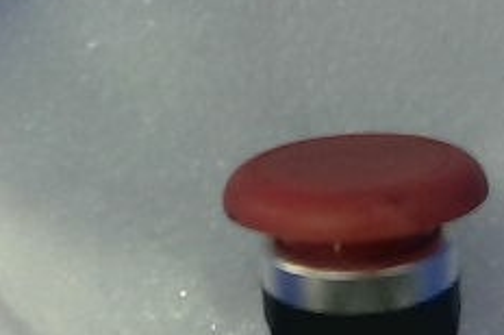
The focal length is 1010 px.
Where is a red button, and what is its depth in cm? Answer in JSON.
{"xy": [342, 201], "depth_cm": 14.7}
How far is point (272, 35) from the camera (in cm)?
18.3
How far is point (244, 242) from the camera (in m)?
0.18
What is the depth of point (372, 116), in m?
0.18
